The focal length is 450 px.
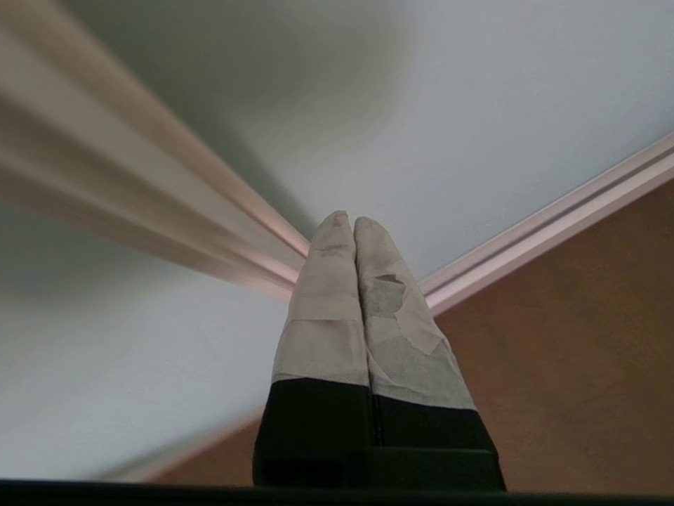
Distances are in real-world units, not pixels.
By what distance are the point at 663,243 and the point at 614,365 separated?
0.220 m

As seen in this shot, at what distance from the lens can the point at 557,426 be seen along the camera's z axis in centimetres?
75.6

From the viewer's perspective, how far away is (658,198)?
0.795 metres

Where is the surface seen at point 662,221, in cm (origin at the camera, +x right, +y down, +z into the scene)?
(54.5, -5.2, 79.0)

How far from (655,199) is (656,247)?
0.268 ft

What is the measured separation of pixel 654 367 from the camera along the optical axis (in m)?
0.761

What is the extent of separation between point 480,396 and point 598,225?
365 mm

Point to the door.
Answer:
(489, 105)

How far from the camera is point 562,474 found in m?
0.740

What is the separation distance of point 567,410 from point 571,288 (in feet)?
0.664

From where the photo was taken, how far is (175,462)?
2.649ft

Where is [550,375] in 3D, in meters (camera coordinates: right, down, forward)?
(0.354, 0.205, 0.775)

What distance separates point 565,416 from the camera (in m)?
0.759

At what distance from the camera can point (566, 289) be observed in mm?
803

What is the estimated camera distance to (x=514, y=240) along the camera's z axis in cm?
73.6
